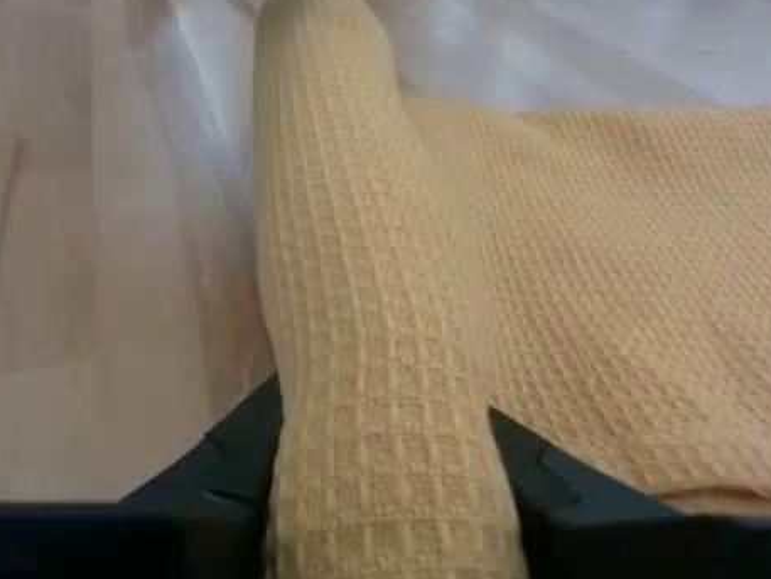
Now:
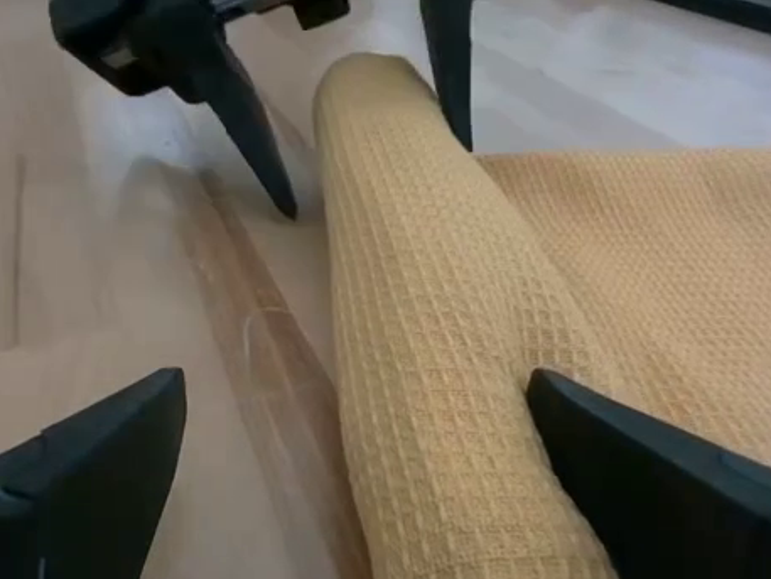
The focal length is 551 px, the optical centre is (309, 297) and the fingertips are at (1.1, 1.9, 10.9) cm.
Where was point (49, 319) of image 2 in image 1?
[19, 344]
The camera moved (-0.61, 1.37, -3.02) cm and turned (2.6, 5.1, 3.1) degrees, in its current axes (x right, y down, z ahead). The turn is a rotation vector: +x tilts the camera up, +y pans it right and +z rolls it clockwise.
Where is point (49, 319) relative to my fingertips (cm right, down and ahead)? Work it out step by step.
In image 1: (19, 344)
Lens distortion: small
Corrected for the turn = (19, 344) rotated by (-2.6, -5.1, -3.1) degrees = (-45, 390)
Disparity in x = -45 - 49 = -94 px
Pixels from centre = -45 - 309 = -354 px
Depth = (focal length * move right - pixels from centre * move ahead) / disparity = (551 * (-0.61) - (-354) * (-3.02)) / (-94) = (-336.11 - 1069.08) / (-94) = -1405.19 / (-94) = 14.9 cm
Right of the camera = (x - centre x) * depth / focal length = (49 - 309) * 14.9 / 551 = -7.0 cm
Down from the camera = (y - centre y) * depth / focal length = (319 - 297) * 14.9 / 551 = 0.6 cm
From the fingertips = (right, down, depth) - fingertips = (-7.0, 0.6, 14.9) - (1.1, 1.9, 10.9) = (-8.1, -1.3, 4.0) cm
Is that point where the fingertips would close? no
